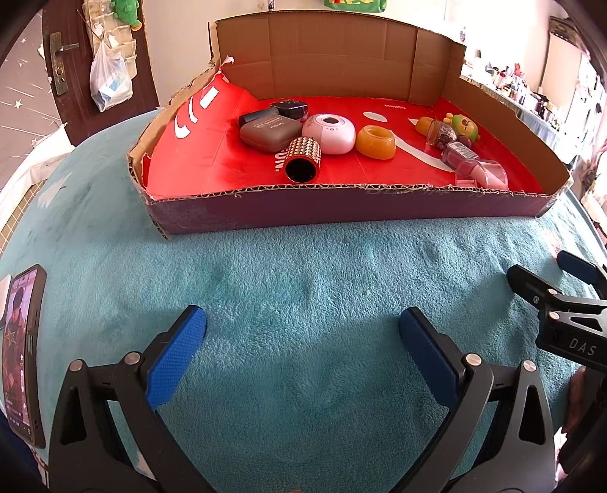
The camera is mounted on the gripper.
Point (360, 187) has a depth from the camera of 10.5 centimeters.
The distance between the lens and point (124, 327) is 9.9 centimeters.
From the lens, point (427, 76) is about 25.9 centimeters away.
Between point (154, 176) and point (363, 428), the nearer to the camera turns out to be point (363, 428).
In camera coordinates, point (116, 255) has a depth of 12.9 centimeters.
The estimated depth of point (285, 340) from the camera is 10.1 centimeters.
